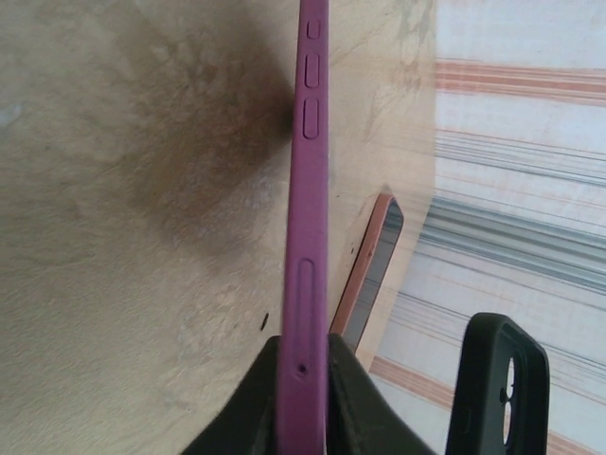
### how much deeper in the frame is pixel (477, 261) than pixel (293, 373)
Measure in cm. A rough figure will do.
about 51cm

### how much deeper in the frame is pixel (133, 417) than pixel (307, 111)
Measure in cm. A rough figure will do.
about 3cm

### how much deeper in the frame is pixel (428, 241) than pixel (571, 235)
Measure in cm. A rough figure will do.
about 10cm

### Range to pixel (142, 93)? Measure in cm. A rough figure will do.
about 9cm

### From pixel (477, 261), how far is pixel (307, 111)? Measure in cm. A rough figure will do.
about 57cm

